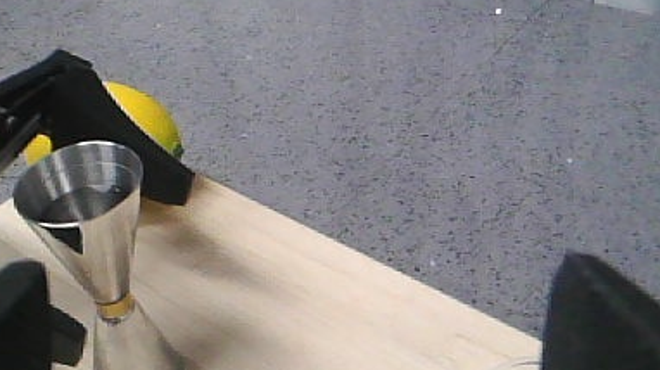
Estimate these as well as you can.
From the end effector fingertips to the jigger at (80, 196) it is 22.1 cm.
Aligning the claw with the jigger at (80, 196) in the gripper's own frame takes 8.5 cm left and 8.0 cm down.
